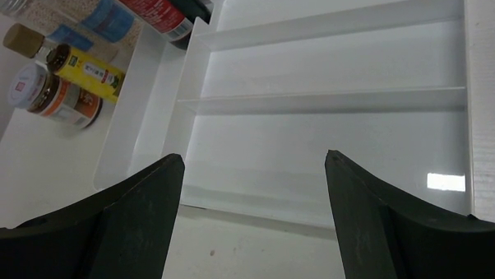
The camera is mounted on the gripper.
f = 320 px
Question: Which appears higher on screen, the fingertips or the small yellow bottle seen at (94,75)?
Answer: In the shot, the small yellow bottle seen at (94,75) appears higher than the fingertips.

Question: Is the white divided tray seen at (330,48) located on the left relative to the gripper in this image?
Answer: No.

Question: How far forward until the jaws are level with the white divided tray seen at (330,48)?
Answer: Looks like 170 millimetres.

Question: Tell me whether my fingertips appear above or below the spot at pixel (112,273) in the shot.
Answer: In the shot, the fingertips are above the spot at pixel (112,273).

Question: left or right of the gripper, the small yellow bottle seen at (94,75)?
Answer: The answer is left.

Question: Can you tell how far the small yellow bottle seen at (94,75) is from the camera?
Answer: Close to 381 millimetres.

